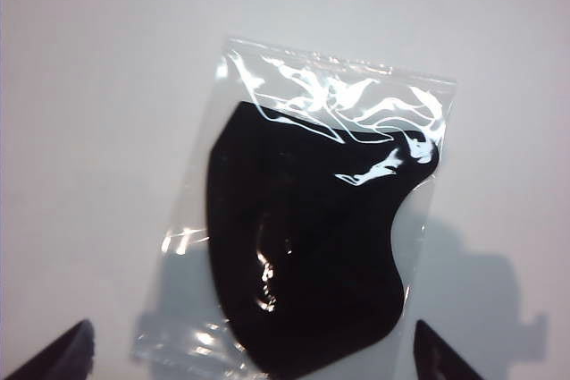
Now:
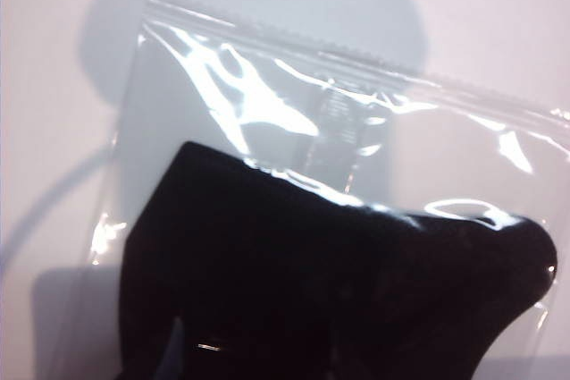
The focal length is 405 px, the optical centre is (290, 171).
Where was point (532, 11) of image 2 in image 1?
[519, 37]
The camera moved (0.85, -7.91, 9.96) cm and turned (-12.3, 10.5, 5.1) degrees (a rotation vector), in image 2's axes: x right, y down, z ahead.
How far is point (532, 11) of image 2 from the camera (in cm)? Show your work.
In image 1: (519, 37)
Lens distortion: small
Without the rotation = (519, 37) rotated by (12.3, -10.5, -5.1) degrees = (430, -70)
Shift in x = 430 - 532 = -102 px
Pixels from centre = 430 - 290 = 140 px
Depth = (focal length * move right - pixels from centre * move ahead) / shift = (405 * 0.85 - 140 * 9.96) / (-102) = (344.25 - 1394.4) / (-102) = -1050.15 / (-102) = 10.3 cm
